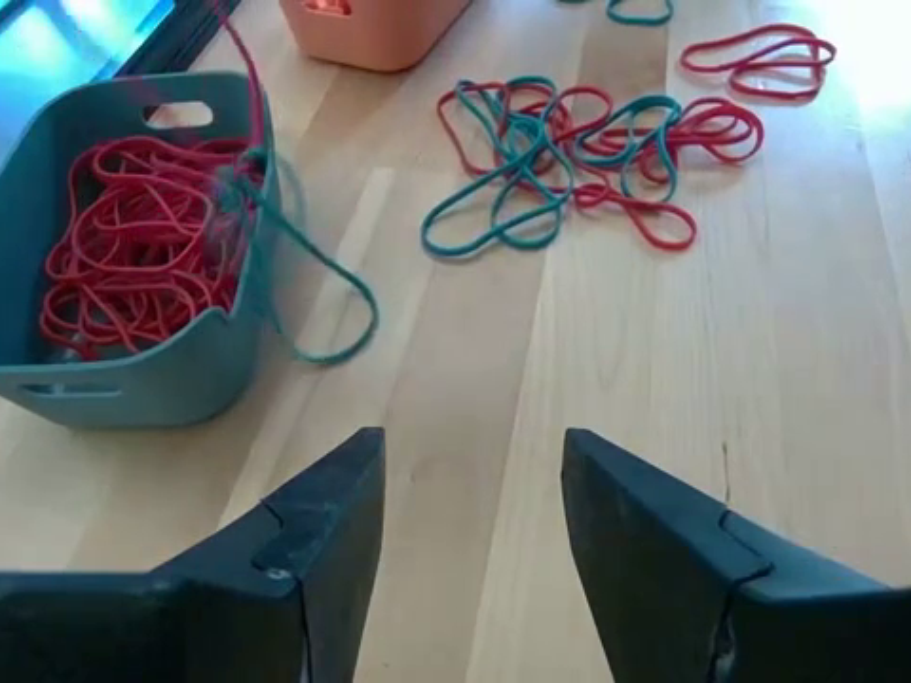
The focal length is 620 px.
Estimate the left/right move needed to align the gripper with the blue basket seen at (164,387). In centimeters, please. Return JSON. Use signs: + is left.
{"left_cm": 9.6}
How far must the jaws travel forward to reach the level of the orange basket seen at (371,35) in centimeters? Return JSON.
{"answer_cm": 28.1}
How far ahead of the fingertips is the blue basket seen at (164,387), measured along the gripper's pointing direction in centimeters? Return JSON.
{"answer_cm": 9.1}
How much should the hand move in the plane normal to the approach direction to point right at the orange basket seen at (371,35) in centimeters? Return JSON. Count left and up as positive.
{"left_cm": 3.9, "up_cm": 10.3}
